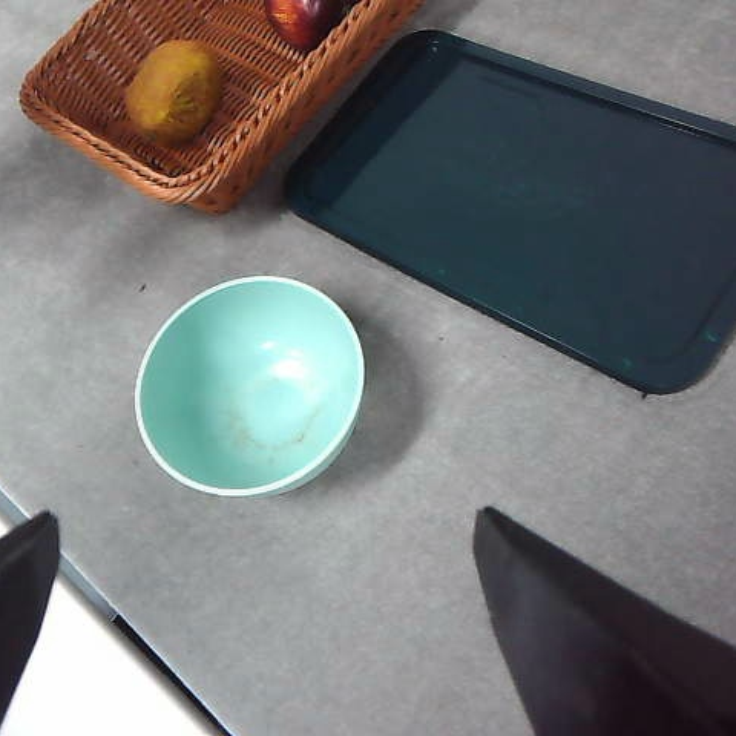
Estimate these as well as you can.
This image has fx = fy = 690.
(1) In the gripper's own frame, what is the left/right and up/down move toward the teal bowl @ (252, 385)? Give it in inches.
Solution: left: 0.3, down: 3.3
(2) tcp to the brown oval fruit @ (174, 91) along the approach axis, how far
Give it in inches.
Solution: 14.9
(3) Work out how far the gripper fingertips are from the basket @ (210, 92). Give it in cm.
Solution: 40.0
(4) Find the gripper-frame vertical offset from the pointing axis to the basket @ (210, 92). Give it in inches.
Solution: up: 2.9
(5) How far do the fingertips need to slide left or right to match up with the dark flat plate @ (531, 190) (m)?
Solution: right: 0.153
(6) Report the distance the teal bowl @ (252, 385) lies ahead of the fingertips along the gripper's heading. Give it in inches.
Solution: 10.4
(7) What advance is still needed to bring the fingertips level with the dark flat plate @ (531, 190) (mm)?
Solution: 307
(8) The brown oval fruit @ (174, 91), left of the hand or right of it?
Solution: left
